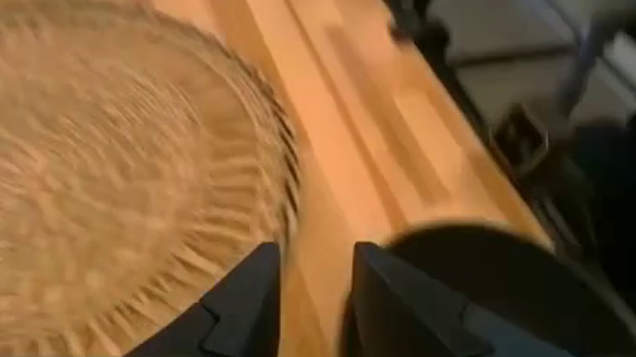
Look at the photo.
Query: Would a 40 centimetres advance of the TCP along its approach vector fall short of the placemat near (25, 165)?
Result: no
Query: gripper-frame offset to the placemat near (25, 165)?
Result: Move 18.7 centimetres left, 4.5 centimetres down and 21.9 centimetres forward.
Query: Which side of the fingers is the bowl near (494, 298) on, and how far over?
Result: Approximately 12.7 centimetres right.
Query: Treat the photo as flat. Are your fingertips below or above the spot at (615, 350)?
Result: The fingertips appear above the spot at (615, 350) in the photo.
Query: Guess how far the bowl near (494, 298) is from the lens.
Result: About 29.9 centimetres.
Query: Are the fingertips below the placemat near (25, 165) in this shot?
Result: Yes.
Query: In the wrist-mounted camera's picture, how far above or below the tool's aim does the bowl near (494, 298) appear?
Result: Moving 11.5 centimetres down aligns it.
